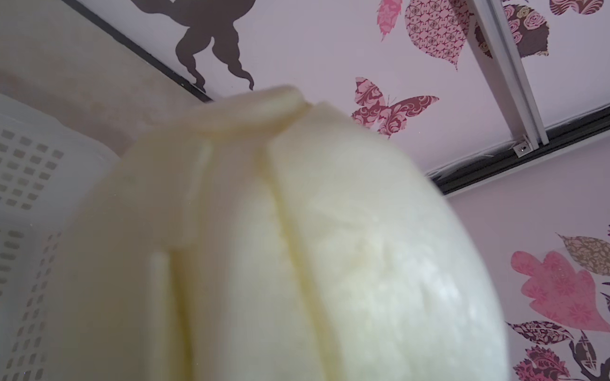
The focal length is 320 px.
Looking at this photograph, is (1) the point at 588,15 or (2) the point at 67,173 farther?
(1) the point at 588,15

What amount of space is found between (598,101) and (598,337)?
407 millimetres

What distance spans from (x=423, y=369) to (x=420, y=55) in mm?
566

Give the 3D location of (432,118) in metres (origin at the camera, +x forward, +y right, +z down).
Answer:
(0.655, 0.268, -0.140)

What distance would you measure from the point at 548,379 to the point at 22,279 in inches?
29.20

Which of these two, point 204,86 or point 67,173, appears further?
point 204,86

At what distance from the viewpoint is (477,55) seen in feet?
1.757

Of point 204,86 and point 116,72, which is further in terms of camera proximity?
point 204,86

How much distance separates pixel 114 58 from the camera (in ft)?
1.410

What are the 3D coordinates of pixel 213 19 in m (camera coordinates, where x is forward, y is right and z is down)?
(0.480, -0.138, -0.243)

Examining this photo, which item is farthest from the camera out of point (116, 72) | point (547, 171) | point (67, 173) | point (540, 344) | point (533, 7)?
point (547, 171)

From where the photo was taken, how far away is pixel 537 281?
59.4 centimetres

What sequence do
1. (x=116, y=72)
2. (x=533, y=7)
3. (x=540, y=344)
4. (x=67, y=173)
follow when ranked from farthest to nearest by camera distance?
(x=540, y=344), (x=533, y=7), (x=116, y=72), (x=67, y=173)

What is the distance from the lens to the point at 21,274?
0.276 meters

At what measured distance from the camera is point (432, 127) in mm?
675

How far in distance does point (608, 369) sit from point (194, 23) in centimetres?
81.9

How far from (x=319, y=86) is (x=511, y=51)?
311mm

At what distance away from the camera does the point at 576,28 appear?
19.34 inches

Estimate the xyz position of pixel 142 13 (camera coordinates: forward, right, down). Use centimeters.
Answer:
(46.3, -23.8, -24.2)

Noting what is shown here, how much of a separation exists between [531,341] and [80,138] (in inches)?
28.70

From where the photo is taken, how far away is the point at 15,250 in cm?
27.9

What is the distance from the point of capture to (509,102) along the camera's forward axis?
614 millimetres

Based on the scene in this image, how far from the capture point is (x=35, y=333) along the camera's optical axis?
24.2cm
